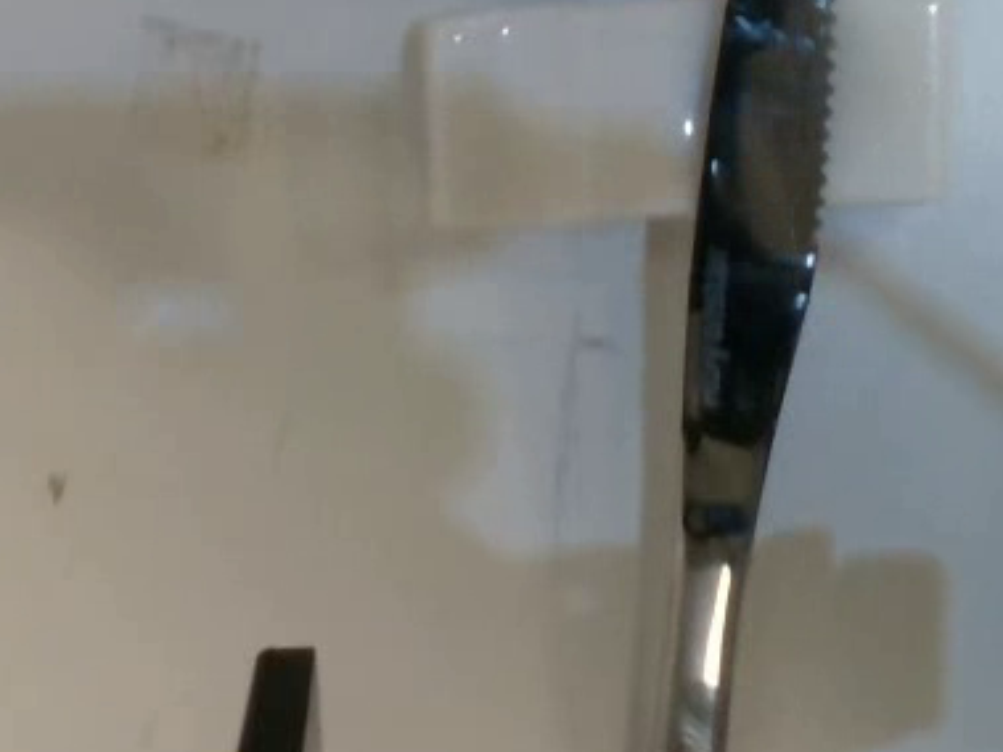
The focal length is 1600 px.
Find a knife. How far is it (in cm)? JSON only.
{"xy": [768, 133], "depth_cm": 23.2}
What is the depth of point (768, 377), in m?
0.245
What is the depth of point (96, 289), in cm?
26.5
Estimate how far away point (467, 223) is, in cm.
24.5
